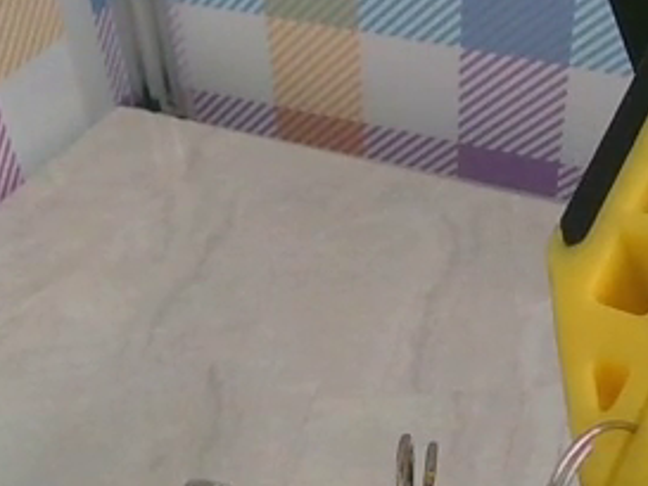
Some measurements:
depth to pixel (440, 243): 25.8 inches
distance from camera to pixel (324, 53): 31.1 inches
measured distance pixel (150, 98) to pixel (390, 354): 16.1 inches
pixel (390, 354) z distance from camera: 22.8 inches
nearest pick (pixel (366, 404), pixel (150, 98)): pixel (366, 404)
pixel (276, 224) vs pixel (202, 10) closest: pixel (276, 224)
Euclidean pixel (324, 53)–pixel (366, 404): 13.8 inches
pixel (202, 10)–pixel (276, 224) distance: 9.5 inches
